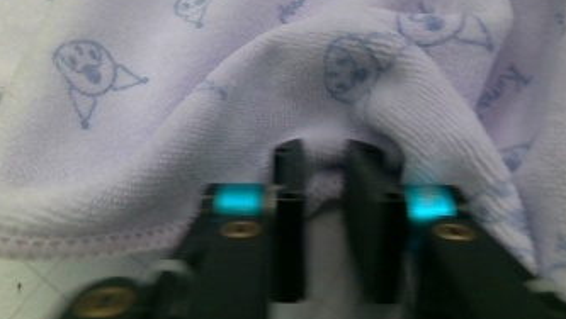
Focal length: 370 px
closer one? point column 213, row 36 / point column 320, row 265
Point column 320, row 265
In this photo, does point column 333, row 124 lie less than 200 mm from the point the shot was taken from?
Yes
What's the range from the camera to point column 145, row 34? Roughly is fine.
Roughly 113 mm
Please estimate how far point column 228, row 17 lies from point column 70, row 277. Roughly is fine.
Roughly 90 mm
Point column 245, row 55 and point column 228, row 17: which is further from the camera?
Point column 228, row 17
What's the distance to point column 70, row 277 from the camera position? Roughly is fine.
Roughly 103 mm
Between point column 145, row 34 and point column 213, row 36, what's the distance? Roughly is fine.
Roughly 21 mm
